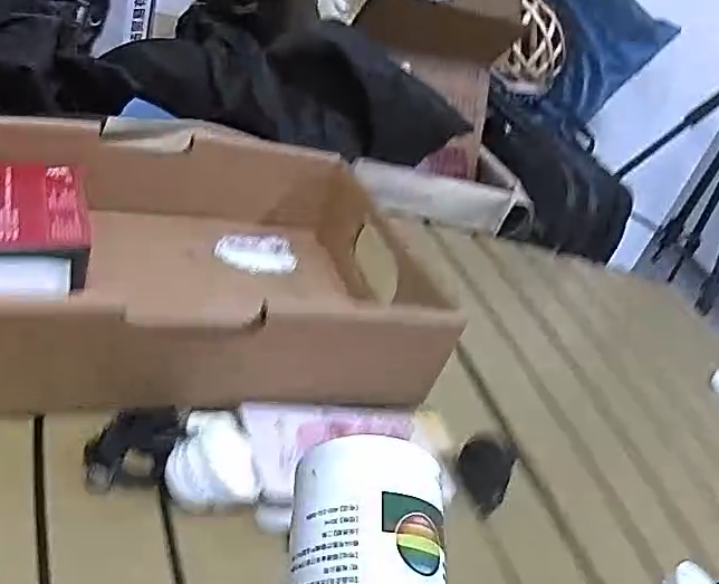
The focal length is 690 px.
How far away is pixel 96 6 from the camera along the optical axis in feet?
2.841

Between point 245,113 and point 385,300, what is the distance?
0.272 meters

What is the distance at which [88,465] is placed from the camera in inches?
11.46

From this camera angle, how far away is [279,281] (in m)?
0.487

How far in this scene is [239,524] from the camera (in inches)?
12.05

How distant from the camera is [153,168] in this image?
0.484 m

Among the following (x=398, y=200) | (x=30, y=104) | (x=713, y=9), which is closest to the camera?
(x=30, y=104)

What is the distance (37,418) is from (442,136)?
0.488 meters

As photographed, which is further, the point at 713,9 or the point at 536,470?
the point at 713,9

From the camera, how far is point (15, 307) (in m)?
0.280

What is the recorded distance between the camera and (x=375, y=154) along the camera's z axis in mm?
683

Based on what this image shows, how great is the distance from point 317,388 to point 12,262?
18.4 cm

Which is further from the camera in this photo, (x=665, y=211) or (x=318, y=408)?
(x=665, y=211)

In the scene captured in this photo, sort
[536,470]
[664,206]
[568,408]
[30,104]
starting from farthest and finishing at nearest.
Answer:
[664,206]
[30,104]
[568,408]
[536,470]

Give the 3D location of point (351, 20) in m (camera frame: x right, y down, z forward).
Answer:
(-0.010, -0.317, 0.755)

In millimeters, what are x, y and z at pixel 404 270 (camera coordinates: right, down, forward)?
(29, -14, 452)

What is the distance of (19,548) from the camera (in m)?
0.251

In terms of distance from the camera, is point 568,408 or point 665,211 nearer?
point 568,408

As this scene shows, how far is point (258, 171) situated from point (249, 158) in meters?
0.014

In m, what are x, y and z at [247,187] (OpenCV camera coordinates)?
(-0.085, -0.082, 0.522)

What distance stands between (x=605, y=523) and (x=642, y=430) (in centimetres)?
13.9

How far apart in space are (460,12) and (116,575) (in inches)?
26.80

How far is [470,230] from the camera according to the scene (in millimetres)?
716
